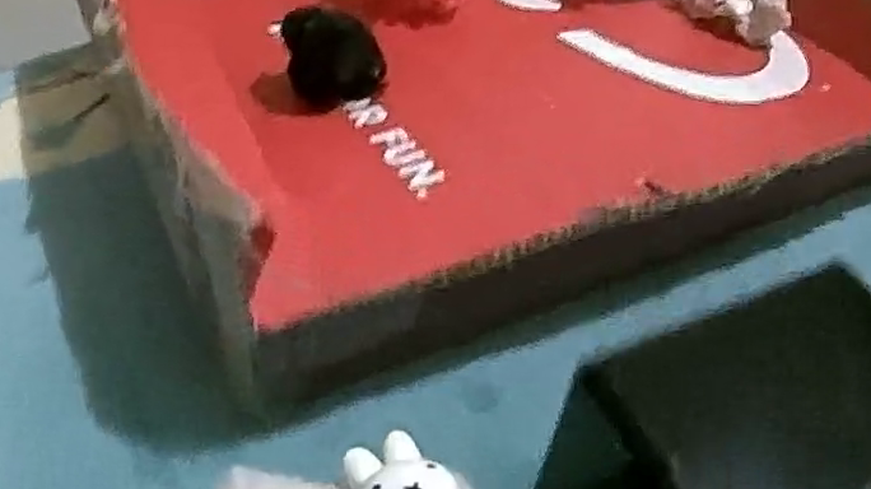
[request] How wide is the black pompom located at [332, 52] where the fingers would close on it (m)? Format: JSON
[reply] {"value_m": 0.03}
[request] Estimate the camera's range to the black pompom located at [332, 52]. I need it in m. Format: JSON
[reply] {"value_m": 0.26}
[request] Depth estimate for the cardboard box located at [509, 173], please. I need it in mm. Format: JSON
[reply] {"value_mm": 242}
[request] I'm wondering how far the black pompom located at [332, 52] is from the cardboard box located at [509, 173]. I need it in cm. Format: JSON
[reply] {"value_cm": 7}
